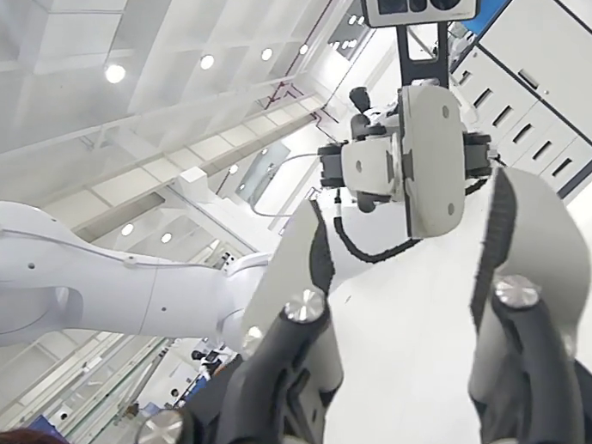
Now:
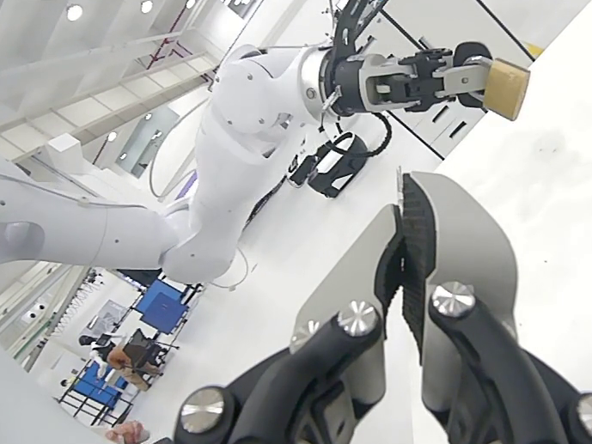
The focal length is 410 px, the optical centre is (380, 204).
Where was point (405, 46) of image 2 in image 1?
[504, 80]
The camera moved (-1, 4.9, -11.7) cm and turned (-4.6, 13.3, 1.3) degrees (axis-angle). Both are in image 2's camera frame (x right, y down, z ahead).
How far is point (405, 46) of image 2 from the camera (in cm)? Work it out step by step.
Same point in image 1: (504, 80)
Lens distortion: small
Without the rotation = (504, 80) rotated by (4.6, -13.3, -1.3) degrees = (404, 47)
Shift in x = 404 - 405 = -1 px, too small to triangulate
Depth by eye ~ 219.2 cm
